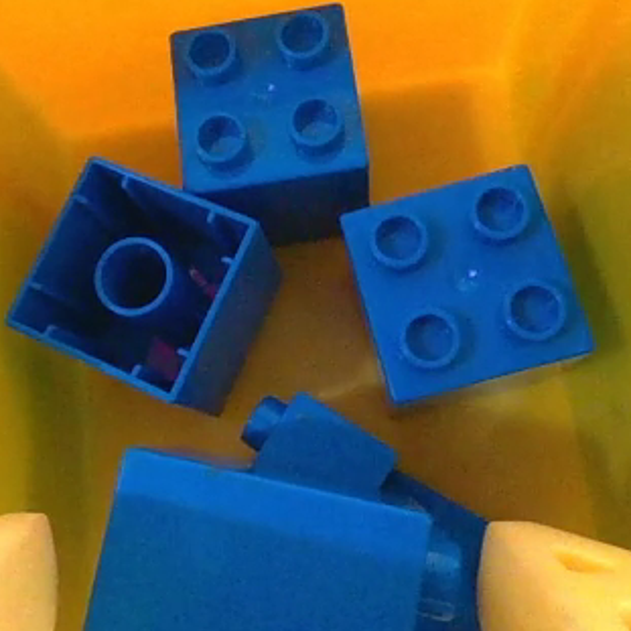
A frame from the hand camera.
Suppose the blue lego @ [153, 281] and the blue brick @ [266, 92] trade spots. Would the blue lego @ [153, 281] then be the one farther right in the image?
yes
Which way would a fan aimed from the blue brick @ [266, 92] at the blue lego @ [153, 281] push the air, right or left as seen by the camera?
left
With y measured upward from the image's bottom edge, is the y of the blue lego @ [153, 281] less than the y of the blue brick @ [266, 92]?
yes
